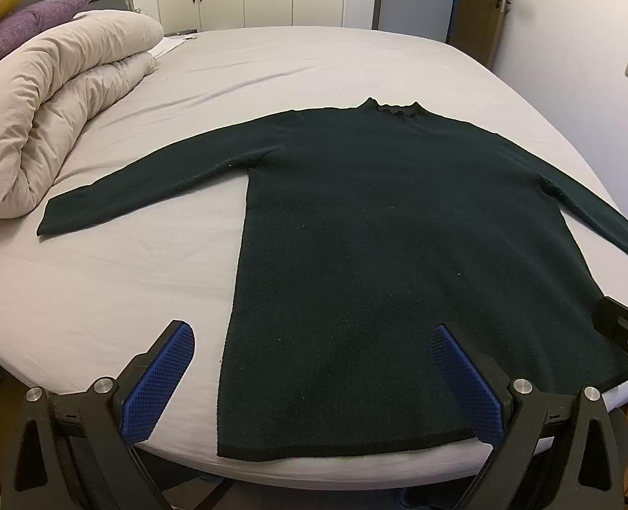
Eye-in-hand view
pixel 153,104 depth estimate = 54.3 centimeters.
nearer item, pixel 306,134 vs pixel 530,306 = Pixel 530,306.
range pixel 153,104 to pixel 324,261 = 59.4 centimeters.
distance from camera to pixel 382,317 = 23.7 centimeters.
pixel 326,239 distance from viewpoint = 29.2 centimeters.
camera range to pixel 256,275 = 26.2 centimeters.
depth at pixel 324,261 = 27.4 centimeters.
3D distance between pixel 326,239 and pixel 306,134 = 22.5 centimeters.
